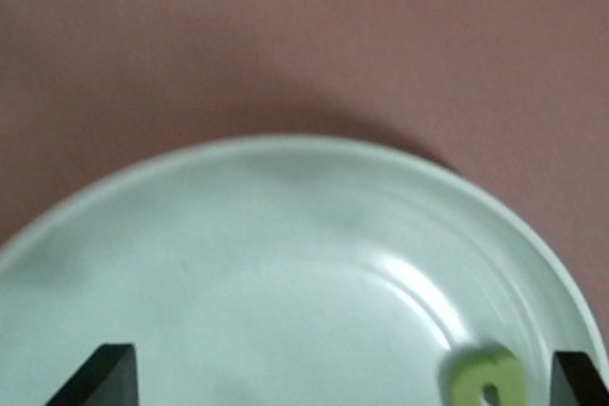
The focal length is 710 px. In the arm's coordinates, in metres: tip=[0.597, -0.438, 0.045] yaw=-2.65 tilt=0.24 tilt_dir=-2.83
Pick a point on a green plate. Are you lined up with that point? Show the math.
Green plate: at (294, 281)
Spot straight below the gripper: (319, 310)
Offset right in the image ≈ -0.007 m
Offset up in the image ≈ 0.010 m
Image right, in the arm's axes = (cos(yaw), sin(yaw)) = (cos(-2.65), sin(-2.65)) = (-0.882, -0.472)
Image up, in the arm's axes = (-sin(yaw), cos(yaw)) = (0.472, -0.882)
Move = offset right × image right + offset up × image up = -0.007 × (-0.882, -0.472) + 0.010 × (0.472, -0.882) = (0.011, -0.006) m
New position = tip + move = (0.597, -0.438) + (0.011, -0.006) = (0.608, -0.444) m
Length of the move = √(0.011² + (-0.006)²) = 0.013 m
Lined up (within 0.02 m)? 0.013 < 0.02, so yes
